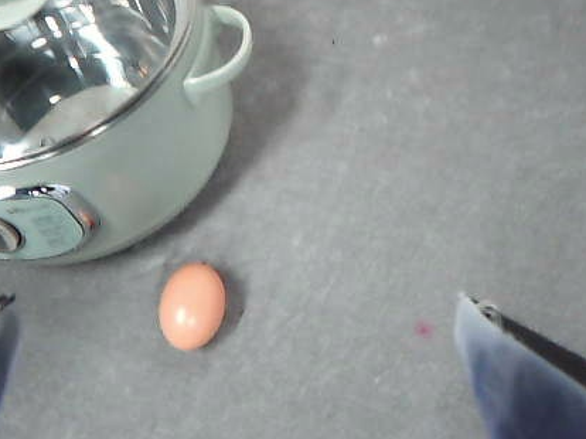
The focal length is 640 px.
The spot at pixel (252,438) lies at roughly 40 cm from the camera.
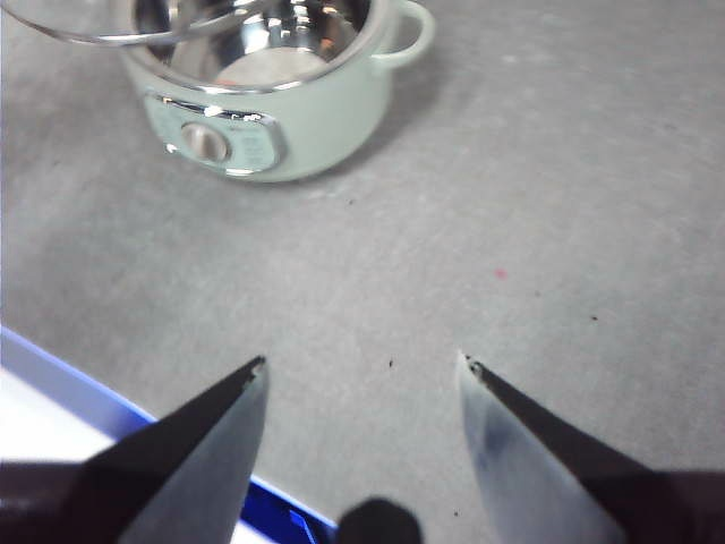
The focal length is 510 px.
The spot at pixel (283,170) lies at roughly 46 cm from the camera.
